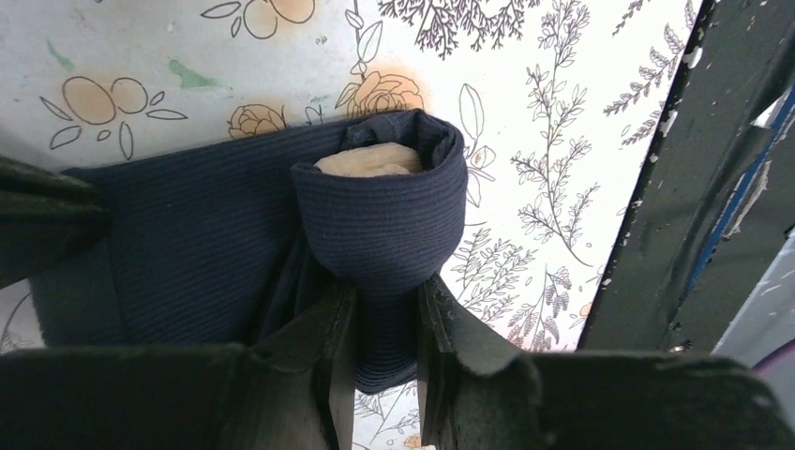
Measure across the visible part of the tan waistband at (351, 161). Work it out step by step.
Physical span ≈ 3.2 cm
Endpoints: (314, 165), (418, 156)
Span in pixels = sqrt((418 - 314)^2 + (165 - 156)^2) = 104 px
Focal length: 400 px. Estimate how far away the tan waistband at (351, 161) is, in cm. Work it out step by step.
Depth = focal length * physical span / span in pixels = 400 * 3.2 / 104 = 12.3 cm
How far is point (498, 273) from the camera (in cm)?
18.9
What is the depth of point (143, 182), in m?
0.119
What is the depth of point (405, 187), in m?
0.105
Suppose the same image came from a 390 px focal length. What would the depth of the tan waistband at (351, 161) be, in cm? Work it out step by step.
Depth = focal length * physical span / span in pixels = 390 * 3.2 / 104 = 12.0 cm
